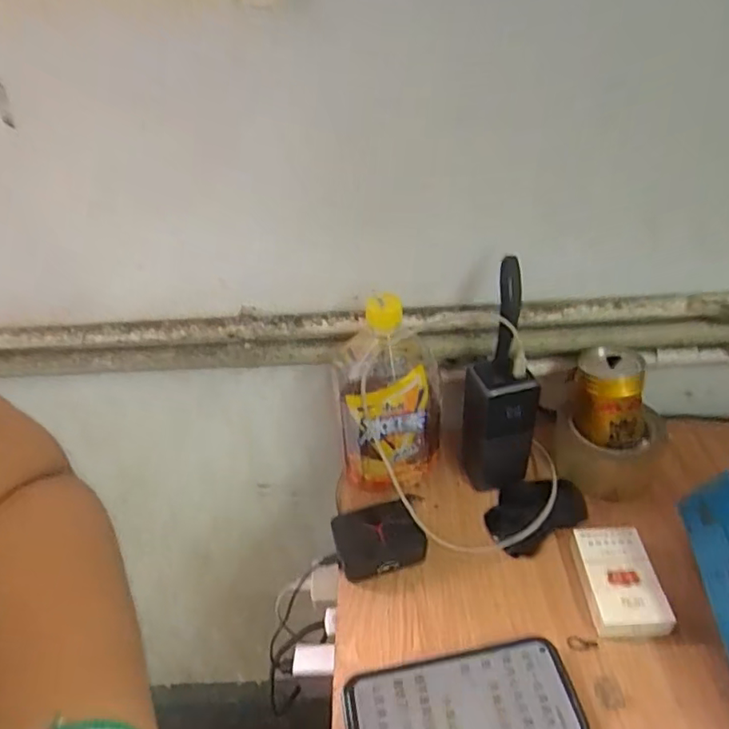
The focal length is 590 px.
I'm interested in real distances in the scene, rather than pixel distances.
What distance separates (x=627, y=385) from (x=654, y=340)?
0.308ft

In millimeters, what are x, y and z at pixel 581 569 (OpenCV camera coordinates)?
(185, 174, 482)

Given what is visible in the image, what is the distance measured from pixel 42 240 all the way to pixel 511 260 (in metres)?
0.415

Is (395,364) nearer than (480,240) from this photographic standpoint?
No

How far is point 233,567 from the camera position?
0.852 m

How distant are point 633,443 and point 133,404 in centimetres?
52.5

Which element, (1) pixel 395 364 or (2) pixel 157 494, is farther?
(2) pixel 157 494

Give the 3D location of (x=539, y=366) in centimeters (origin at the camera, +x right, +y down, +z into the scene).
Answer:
(18.2, 0.2, 60.3)

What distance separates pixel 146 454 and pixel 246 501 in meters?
0.135

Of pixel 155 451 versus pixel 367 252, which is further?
pixel 155 451

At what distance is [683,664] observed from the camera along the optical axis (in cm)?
42.7

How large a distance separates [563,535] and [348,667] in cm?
22.3

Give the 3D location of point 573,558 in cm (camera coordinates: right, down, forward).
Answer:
(18.3, 17.0, 49.7)

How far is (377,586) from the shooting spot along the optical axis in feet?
1.627

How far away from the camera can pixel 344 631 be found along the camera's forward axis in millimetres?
471

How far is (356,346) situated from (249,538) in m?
0.348

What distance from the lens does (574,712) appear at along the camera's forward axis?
396mm

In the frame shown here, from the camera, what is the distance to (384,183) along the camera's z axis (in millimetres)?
462

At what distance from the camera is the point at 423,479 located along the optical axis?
1.899 ft

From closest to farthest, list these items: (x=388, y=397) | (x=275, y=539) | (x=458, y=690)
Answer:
1. (x=458, y=690)
2. (x=388, y=397)
3. (x=275, y=539)

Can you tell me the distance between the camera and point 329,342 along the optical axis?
0.570 meters

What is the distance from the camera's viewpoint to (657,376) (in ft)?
2.066

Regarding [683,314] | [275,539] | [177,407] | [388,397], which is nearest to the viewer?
[388,397]
